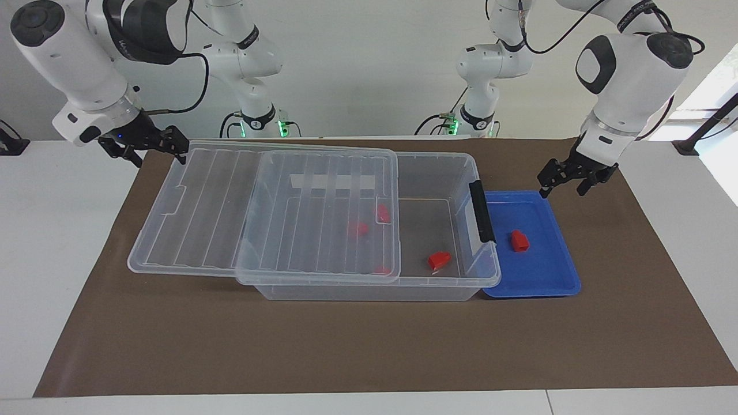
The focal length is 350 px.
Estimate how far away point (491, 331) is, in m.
0.867
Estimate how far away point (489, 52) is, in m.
1.108
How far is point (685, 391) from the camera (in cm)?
80.1
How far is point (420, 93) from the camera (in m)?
1.847
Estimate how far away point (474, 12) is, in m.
1.506
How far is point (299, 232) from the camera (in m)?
0.815
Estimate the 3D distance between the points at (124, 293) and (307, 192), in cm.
53.5
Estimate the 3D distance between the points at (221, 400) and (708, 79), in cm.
260.2
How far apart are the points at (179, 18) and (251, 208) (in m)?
0.418
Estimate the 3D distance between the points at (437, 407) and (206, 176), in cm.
77.4
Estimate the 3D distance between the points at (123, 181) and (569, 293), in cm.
134.0
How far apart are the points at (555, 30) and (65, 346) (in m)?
2.071
